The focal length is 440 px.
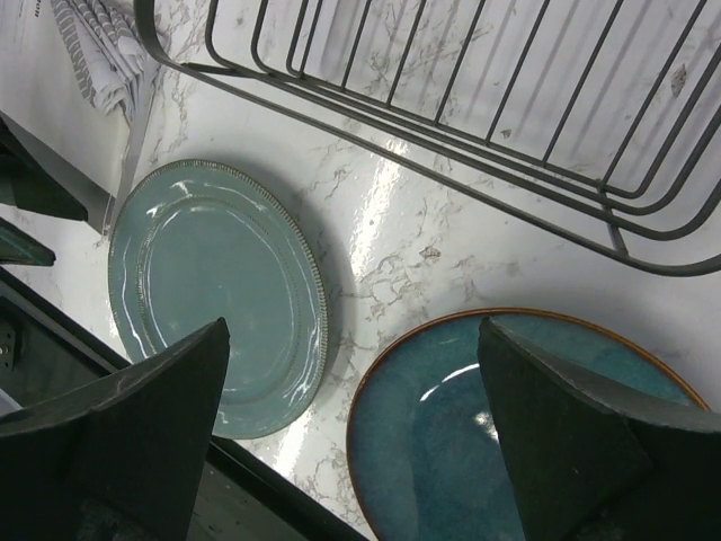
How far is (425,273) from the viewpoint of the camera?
0.281m

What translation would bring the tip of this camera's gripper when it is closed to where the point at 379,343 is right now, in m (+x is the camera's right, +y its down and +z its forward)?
(0.016, 0.029, 0.155)

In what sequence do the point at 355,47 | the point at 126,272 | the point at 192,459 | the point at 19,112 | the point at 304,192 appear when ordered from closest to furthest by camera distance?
the point at 192,459, the point at 355,47, the point at 304,192, the point at 126,272, the point at 19,112

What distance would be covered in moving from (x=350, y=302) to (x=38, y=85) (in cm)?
34.3

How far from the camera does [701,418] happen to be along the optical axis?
70mm

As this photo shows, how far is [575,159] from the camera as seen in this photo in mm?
234

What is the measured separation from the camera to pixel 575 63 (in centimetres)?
22.6

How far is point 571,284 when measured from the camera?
24.6 centimetres

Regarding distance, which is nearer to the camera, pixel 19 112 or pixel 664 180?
pixel 664 180

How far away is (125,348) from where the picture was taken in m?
0.400

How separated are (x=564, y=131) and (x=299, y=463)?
0.306 metres

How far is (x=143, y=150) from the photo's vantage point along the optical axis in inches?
14.34

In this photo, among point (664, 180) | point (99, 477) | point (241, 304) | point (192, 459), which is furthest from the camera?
point (241, 304)

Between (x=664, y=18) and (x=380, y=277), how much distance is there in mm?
200

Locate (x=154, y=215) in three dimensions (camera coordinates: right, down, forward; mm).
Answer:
(-167, -46, 360)

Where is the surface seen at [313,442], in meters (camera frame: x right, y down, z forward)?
(-0.035, 0.134, 0.346)

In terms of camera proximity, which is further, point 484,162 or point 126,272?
point 126,272

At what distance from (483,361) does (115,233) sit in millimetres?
336

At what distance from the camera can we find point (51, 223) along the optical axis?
43.5 centimetres

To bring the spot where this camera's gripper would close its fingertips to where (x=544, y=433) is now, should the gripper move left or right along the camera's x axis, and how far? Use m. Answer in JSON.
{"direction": "right", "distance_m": 0.043}

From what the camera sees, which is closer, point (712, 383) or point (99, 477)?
point (99, 477)

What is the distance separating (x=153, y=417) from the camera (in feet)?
0.311

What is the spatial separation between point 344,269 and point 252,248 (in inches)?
2.99

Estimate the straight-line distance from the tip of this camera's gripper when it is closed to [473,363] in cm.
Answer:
13.9

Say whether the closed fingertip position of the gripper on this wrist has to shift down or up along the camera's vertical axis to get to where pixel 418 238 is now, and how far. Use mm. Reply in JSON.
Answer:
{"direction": "up", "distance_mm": 41}

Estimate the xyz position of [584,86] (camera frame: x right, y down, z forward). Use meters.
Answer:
(0.117, -0.096, 0.226)

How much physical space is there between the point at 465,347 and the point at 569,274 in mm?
71
